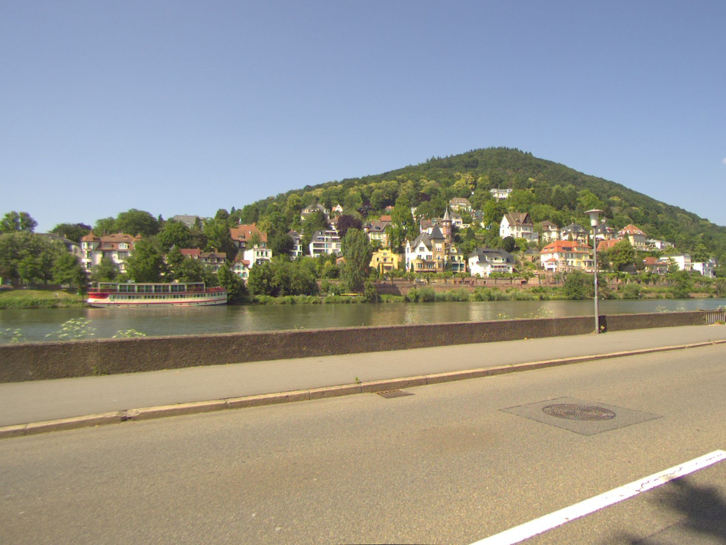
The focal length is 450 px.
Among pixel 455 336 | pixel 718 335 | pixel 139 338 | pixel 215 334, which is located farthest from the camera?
pixel 718 335

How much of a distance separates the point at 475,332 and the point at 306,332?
4974 mm

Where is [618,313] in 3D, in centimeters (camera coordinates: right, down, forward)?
(913, 140, 1542)

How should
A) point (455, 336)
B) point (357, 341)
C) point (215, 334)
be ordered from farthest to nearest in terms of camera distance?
point (455, 336) → point (357, 341) → point (215, 334)

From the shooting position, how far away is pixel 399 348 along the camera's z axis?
421 inches

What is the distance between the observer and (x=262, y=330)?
9.45 meters

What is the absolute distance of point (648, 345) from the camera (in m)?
11.1

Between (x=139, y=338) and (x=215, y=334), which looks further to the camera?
(x=215, y=334)

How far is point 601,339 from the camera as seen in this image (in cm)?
1229

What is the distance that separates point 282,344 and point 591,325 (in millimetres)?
10611

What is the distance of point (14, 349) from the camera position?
7596 millimetres

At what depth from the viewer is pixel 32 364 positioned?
25.2ft

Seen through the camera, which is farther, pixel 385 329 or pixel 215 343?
pixel 385 329

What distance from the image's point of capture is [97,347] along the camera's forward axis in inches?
319

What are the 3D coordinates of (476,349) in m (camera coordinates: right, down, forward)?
(2.70, 1.76, 10.44)

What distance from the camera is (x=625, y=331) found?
14269 mm

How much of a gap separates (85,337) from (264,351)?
11.8 feet

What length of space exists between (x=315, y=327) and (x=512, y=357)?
432cm

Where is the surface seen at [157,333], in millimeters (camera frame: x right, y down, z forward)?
(-3916, 1124, 8794)

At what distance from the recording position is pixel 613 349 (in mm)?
10422

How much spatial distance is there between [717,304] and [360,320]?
56.8ft

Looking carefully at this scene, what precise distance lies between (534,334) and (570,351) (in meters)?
3.22

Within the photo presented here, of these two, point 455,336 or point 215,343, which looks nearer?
point 215,343
